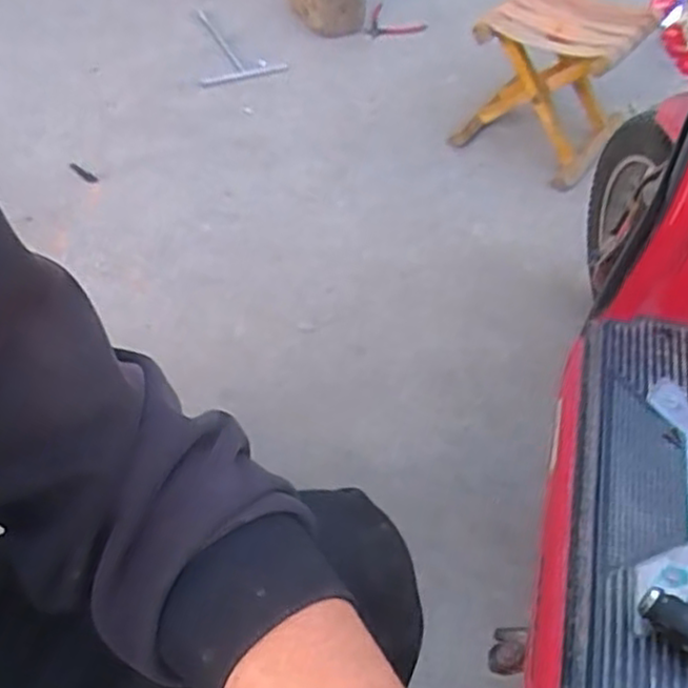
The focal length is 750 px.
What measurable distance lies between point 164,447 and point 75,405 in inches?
2.05

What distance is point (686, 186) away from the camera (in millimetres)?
692

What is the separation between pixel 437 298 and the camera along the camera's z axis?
123.8cm

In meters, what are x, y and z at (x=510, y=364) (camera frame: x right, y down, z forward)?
(0.261, 0.034, 1.173)

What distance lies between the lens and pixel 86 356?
30.6cm

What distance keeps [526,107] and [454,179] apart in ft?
0.666

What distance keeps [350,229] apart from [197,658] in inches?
42.24

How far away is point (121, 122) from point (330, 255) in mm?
505

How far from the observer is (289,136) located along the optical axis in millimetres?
1470

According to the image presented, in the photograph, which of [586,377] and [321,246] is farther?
[321,246]

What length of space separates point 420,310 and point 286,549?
922 mm

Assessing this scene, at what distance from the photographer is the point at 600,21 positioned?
140.3 cm

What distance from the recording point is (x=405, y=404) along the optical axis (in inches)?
43.22

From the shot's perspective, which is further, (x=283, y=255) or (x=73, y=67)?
(x=73, y=67)

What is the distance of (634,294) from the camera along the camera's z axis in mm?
745

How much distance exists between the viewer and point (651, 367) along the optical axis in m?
0.715

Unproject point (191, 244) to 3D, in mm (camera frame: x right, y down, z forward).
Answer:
(-254, -163, 1275)

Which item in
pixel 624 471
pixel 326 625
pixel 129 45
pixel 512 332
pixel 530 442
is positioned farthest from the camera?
pixel 129 45

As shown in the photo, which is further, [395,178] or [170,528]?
[395,178]

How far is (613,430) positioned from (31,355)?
1.740 feet

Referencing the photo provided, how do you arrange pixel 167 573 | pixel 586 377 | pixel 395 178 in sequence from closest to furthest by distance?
pixel 167 573, pixel 586 377, pixel 395 178

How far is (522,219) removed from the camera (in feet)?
4.535

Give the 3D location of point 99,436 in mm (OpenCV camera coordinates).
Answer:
(-97, 37, 294)
